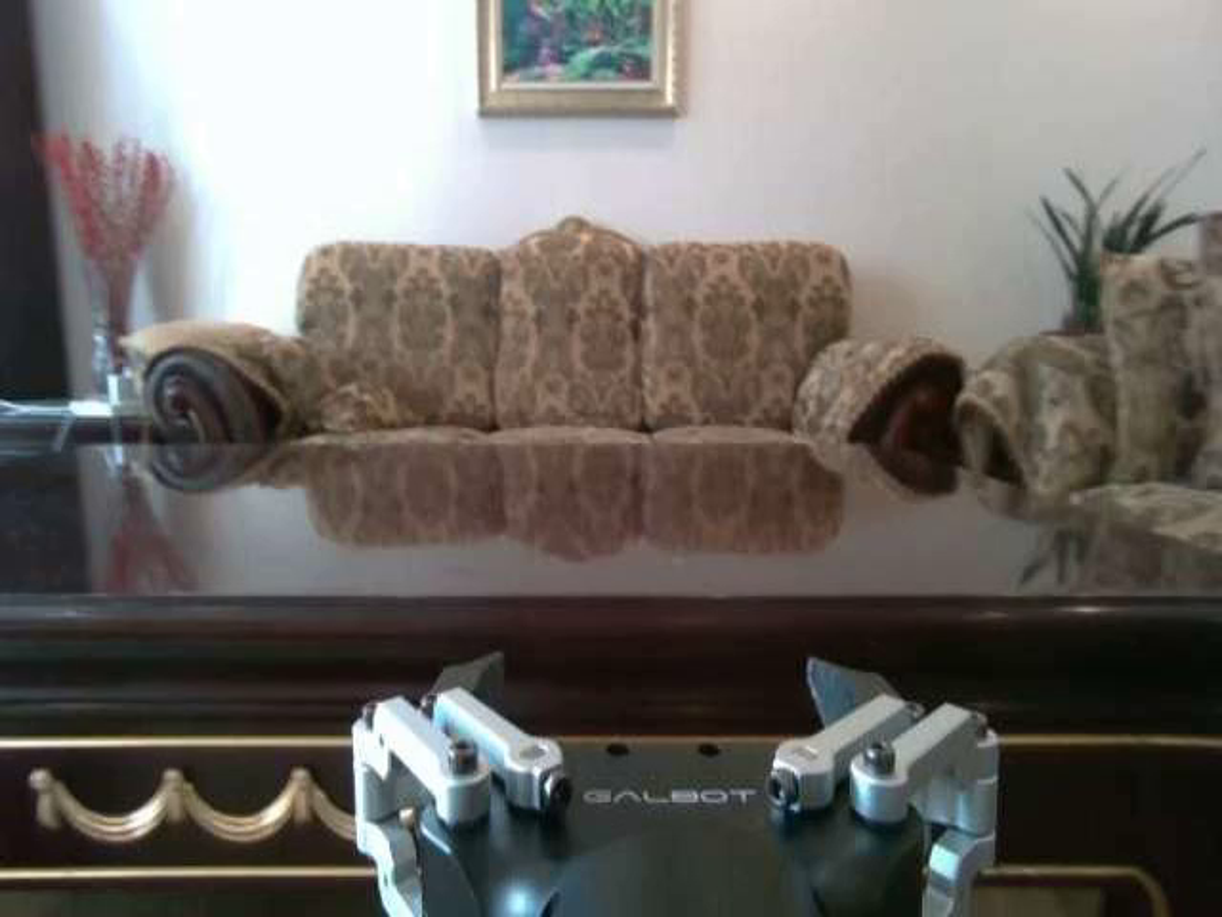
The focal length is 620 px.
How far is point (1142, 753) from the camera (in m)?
0.55
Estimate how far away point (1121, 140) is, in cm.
250.0
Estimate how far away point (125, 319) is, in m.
2.48
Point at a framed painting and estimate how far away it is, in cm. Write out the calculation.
Location: (554, 56)
Edge pixels: (480, 58), (678, 58)
Span in the image = 678 − 480 = 198 px
True span ≈ 79.9 cm
Distance = focal length × true span / span in the image = 620 × 79.9 / 198 = 250.2 cm
